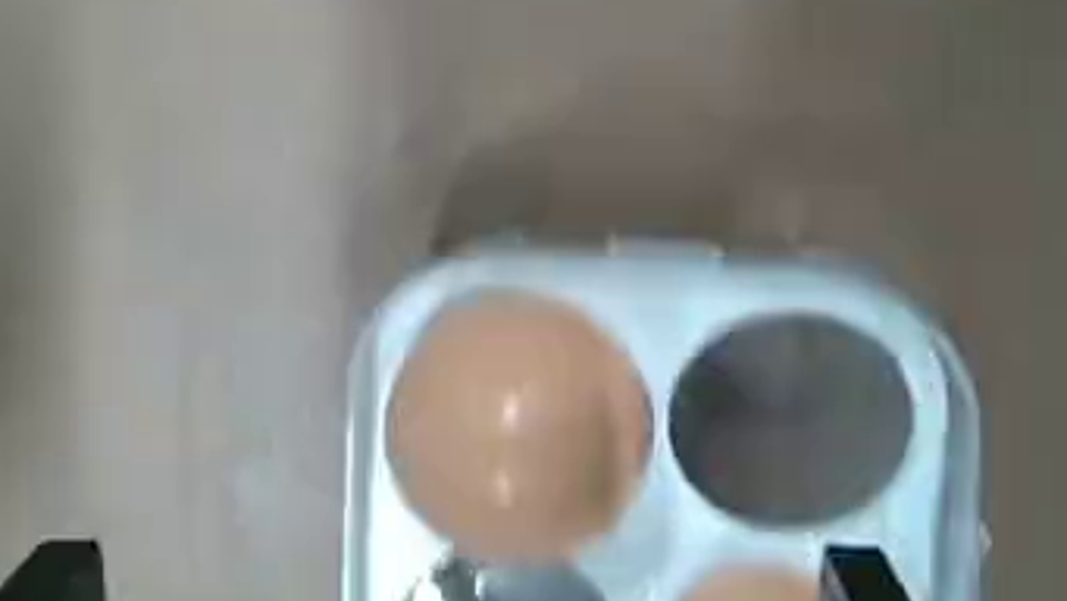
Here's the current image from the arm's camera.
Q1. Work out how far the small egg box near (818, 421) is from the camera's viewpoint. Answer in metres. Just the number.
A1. 0.217

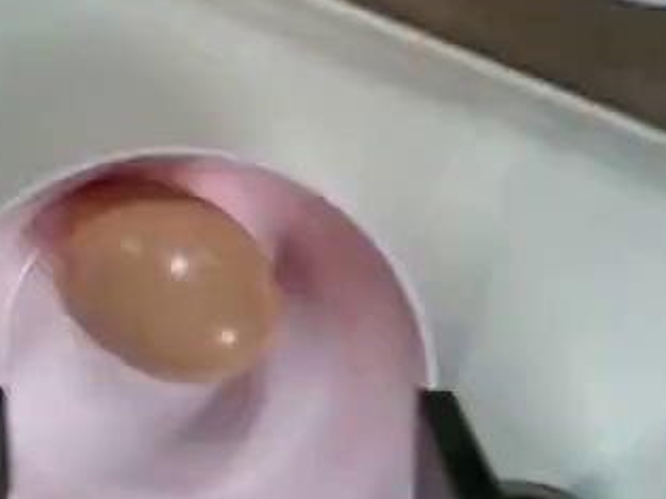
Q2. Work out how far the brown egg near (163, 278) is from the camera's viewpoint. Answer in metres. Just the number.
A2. 0.167

